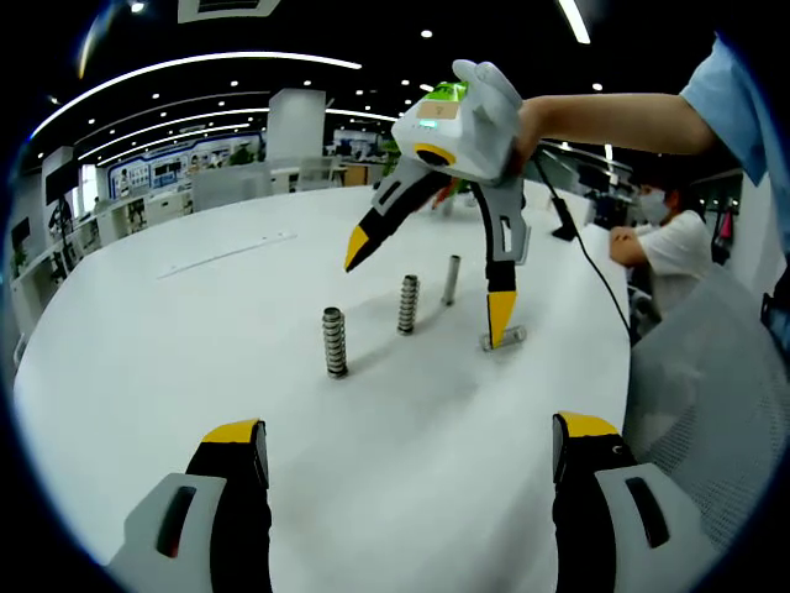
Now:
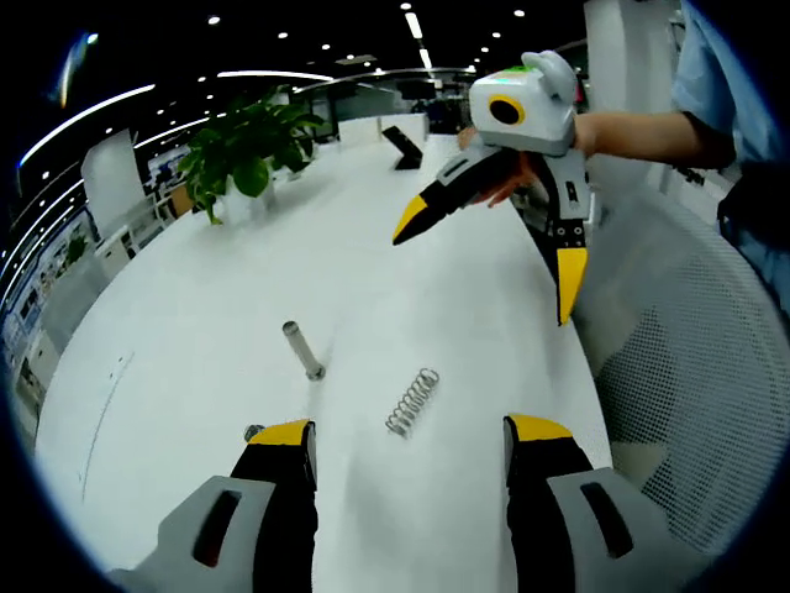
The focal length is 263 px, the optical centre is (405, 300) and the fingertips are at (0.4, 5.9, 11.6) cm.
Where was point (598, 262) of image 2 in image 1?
[662, 345]
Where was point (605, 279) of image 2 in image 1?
[664, 361]
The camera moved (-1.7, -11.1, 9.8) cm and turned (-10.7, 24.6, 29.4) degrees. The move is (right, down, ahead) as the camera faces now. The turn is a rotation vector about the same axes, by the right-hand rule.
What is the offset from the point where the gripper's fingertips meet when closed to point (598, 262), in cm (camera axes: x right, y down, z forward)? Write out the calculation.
Same point in image 1: (662, 345)
Lens distortion: too large to triangulate
Estimated depth: about 22.5 cm
Right of the camera: about 20.6 cm
Down from the camera: about -4.1 cm
From the fingertips = (right, down, depth) - fingertips = (20.6, -4.1, 22.5) - (0.4, 5.9, 11.6) = (20.2, -10.0, 10.9) cm
Between the fingers? no
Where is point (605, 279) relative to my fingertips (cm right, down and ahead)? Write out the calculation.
Same point in image 1: (664, 361)
Lens distortion: too large to triangulate
Estimated depth: about 21.3 cm
Right of the camera: about 20.5 cm
Down from the camera: about -2.1 cm
From the fingertips = (right, down, depth) - fingertips = (20.5, -2.1, 21.3) - (0.4, 5.9, 11.6) = (20.1, -8.0, 9.7) cm
Between the fingers? no
